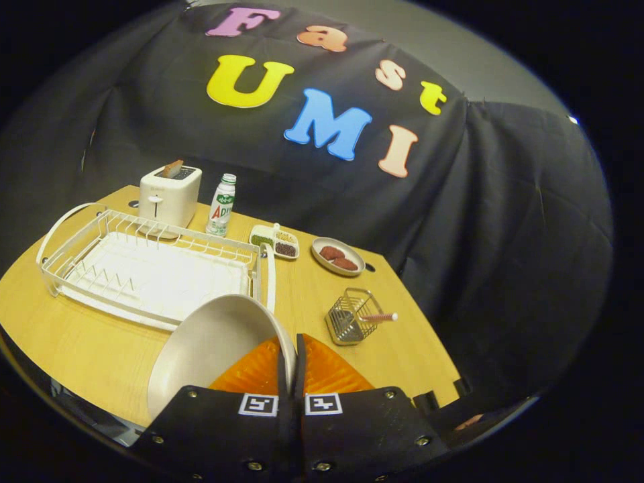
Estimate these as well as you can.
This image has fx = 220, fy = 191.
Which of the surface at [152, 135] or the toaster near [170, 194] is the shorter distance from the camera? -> The toaster near [170, 194]
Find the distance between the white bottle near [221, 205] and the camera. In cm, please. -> 50.3 centimeters
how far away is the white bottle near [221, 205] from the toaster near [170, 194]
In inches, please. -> 5.5 inches
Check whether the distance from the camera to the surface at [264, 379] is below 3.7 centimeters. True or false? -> False
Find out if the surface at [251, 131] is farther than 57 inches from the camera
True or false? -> False
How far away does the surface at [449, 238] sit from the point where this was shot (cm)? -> 100.7 centimeters
